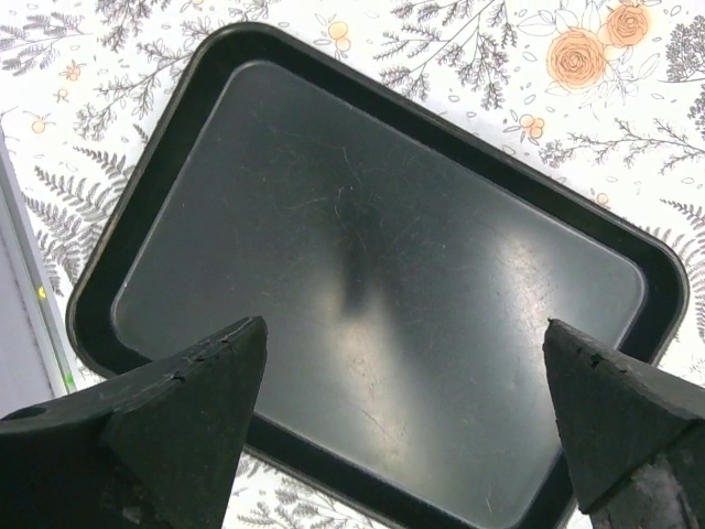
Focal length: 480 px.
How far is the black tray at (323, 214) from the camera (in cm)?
30.4
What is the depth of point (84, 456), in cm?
6.6
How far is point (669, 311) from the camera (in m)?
0.304
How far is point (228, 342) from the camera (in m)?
0.119
